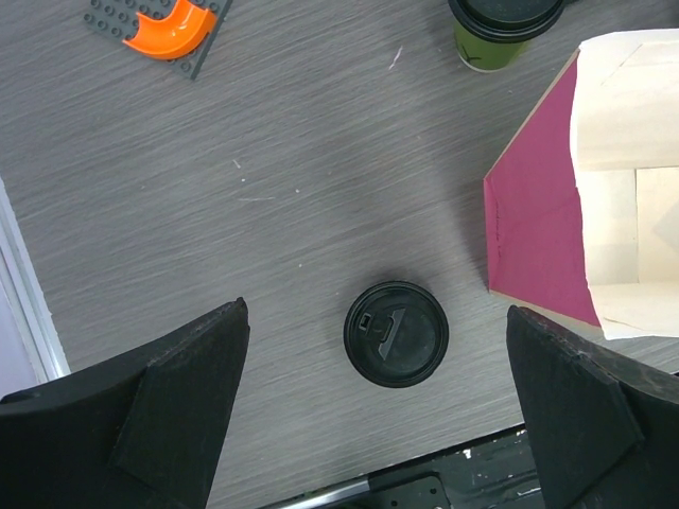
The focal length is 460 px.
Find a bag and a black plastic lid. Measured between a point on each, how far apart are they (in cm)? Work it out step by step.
Bag: pixel (660, 177), depth ≈ 42.5 cm
Black plastic lid: pixel (501, 20), depth ≈ 32.0 cm
Difference in the image plane ≈ 19.9 cm
Depth difference = 42.5 - 32.0 = 10.5 cm
Straight-line distance = √(difference in the image plane² + depth difference²) = √(19.9² + 10.5²) = 22.5 cm
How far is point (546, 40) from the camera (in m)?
0.43
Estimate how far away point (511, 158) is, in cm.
29.5
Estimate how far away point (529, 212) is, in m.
0.26
